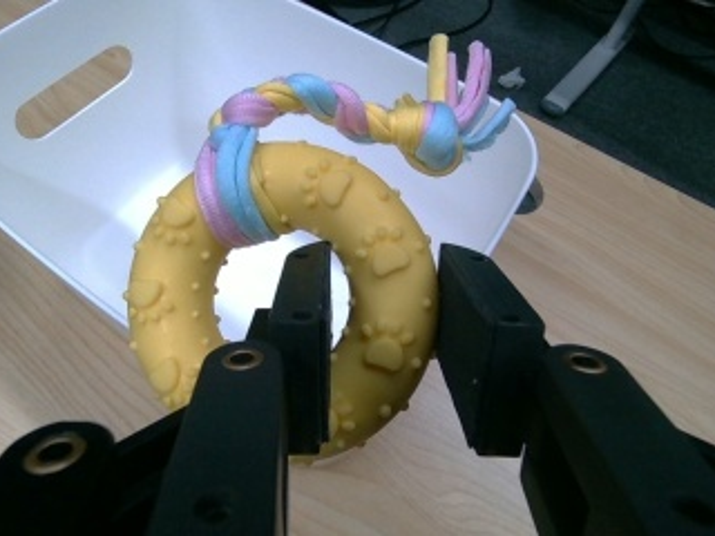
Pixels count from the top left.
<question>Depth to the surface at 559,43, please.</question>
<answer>149.3 centimeters</answer>
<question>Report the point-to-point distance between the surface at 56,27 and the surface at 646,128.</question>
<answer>147.7 centimeters</answer>
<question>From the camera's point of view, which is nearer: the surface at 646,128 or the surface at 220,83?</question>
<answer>the surface at 220,83</answer>
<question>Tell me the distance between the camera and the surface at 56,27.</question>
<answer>26.1 centimeters</answer>
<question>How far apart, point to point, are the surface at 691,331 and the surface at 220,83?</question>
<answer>37.8 centimeters</answer>
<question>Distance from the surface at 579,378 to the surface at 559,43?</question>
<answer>169.4 centimeters</answer>
